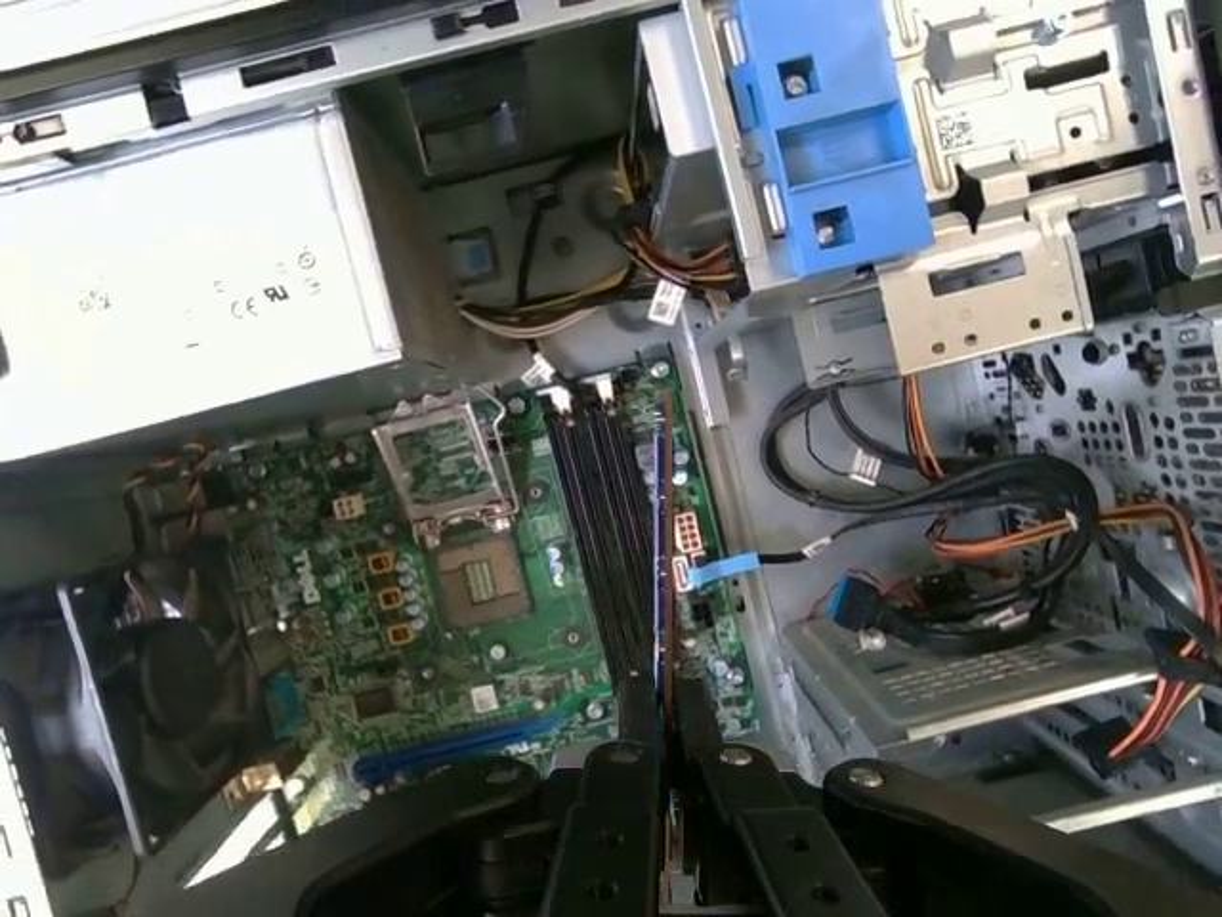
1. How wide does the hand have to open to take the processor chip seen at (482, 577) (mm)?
40 mm
